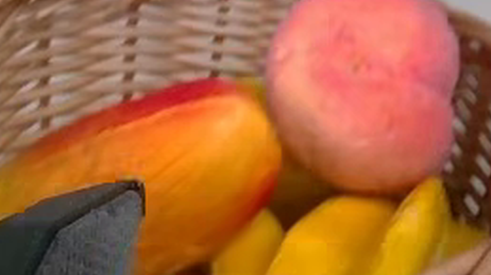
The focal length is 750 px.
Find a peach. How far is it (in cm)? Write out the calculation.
Pixel: (361, 57)
Edges: (269, 87), (454, 87)
Apparent size = 454 - 269 = 185 px
Physical size: about 5.7 cm
Depth = focal length * physical size / apparent size = 750 * 5.7 / 185 = 23.1 cm
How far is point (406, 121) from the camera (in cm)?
22.4
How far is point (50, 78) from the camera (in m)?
0.270
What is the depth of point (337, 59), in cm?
22.4
